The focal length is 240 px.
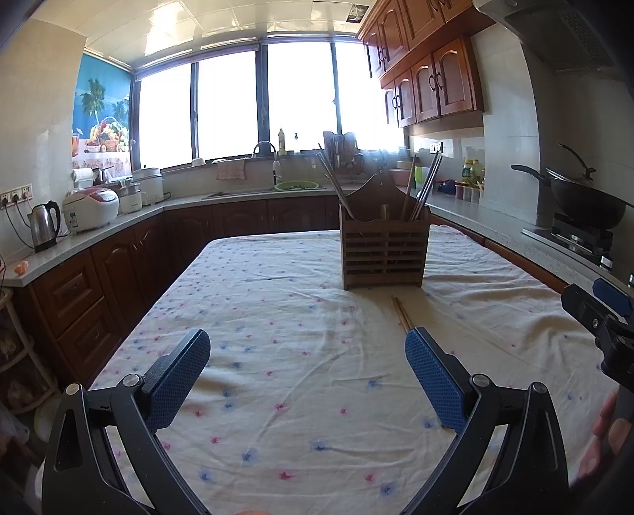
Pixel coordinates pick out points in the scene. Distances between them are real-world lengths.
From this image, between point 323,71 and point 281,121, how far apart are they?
645 millimetres

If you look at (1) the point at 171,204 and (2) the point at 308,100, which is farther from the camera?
(2) the point at 308,100

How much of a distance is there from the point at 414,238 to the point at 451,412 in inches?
13.43

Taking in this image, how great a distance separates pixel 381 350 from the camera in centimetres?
25.8

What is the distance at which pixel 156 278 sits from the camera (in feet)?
4.258

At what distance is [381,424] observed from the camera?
0.548 ft

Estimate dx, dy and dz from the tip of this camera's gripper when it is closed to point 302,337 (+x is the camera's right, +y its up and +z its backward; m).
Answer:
(-0.003, -0.060, -0.161)

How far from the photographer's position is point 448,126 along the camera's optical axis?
3.983 ft

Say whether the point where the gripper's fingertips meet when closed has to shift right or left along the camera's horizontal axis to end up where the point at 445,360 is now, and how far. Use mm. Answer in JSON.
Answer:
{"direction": "right", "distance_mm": 55}

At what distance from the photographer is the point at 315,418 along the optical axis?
18.1cm

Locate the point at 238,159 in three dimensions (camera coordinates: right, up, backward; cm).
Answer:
(-54.2, 81.5, -182.1)

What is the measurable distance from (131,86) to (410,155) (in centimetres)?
285.6

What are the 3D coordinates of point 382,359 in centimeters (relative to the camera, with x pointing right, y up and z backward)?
(8.5, -11.0, -24.5)

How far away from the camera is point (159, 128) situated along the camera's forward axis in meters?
1.818

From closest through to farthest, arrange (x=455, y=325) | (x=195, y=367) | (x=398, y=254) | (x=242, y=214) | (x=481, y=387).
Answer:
(x=481, y=387), (x=195, y=367), (x=455, y=325), (x=398, y=254), (x=242, y=214)

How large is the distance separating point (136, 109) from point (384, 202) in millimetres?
2627

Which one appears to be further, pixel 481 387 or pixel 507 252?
pixel 507 252

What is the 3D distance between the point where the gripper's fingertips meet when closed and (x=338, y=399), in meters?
0.121

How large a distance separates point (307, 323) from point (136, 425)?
11.19 inches

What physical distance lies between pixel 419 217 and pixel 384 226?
0.251ft

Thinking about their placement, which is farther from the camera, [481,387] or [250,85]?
[250,85]

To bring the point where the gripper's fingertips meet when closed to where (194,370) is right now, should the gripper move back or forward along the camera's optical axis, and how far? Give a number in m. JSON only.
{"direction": "back", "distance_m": 0.040}

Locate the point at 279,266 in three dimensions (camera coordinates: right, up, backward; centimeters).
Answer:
(-5.2, -1.3, -50.2)

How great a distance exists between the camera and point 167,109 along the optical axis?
1.757 metres

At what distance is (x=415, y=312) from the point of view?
0.321 m

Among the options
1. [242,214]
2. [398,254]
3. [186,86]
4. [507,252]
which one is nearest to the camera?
[398,254]

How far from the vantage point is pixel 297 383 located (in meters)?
0.222
